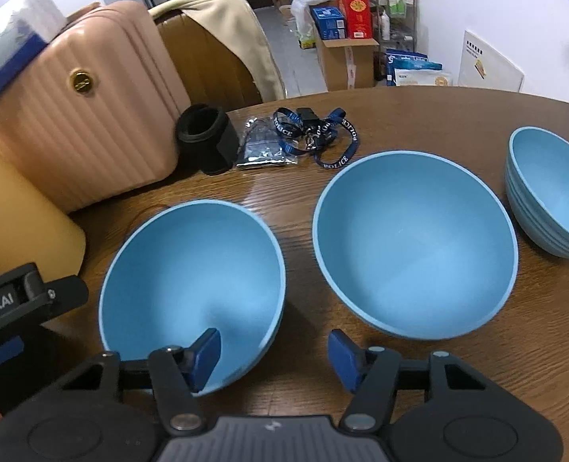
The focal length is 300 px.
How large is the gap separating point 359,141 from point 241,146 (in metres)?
0.145

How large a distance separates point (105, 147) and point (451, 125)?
1.435 feet

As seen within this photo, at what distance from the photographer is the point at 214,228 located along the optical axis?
23.7cm

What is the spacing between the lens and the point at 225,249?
9.64 inches

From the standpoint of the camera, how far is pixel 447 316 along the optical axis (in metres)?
0.197

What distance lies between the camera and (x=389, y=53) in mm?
1499

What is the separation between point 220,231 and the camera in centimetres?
23.7

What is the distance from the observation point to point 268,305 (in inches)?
8.82

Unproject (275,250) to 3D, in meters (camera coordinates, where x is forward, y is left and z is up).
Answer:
(0.193, 0.006, -0.012)

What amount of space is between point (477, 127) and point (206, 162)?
368 mm

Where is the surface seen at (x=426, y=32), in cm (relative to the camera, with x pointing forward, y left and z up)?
(131.8, -84.1, 121.2)

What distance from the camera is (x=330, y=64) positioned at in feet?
5.189

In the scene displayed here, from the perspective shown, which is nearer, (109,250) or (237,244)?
(237,244)

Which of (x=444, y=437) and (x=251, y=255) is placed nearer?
(x=444, y=437)

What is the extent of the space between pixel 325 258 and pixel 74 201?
1.206 feet

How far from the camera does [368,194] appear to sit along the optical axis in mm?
236

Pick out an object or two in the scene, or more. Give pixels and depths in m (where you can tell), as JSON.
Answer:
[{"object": "clear packet", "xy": [264, 149]}, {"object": "yellow jug", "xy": [15, 225]}, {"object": "table", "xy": [453, 110], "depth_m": 0.359}, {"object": "black sleeve", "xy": [208, 137], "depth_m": 0.309}, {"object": "pink ribbed case", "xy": [87, 114], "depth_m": 0.246}, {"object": "larger bowl", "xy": [417, 241], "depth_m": 0.246}]

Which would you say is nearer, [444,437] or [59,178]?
[444,437]
